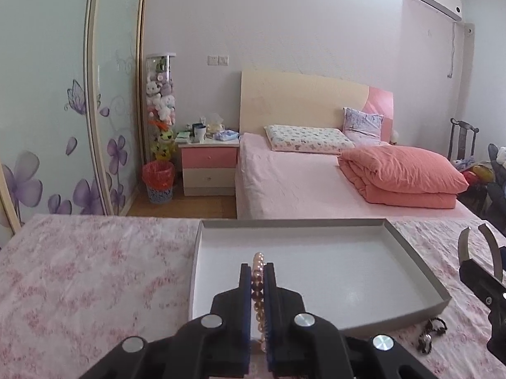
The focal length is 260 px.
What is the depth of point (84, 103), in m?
1.079
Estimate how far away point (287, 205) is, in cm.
113.3
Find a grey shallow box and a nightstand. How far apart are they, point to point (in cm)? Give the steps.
Grey shallow box: pixel (357, 274), depth ≈ 33.6 cm
Nightstand: pixel (208, 162), depth ≈ 191.0 cm
Offset in the image plane ≈ 68.7 cm
Depth offset = 191.0 - 33.6 = 157.4 cm
Total distance = √(offset in the image plane² + depth offset²) = √(68.7² + 157.4²) = 171.7 cm
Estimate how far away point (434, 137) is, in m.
2.348
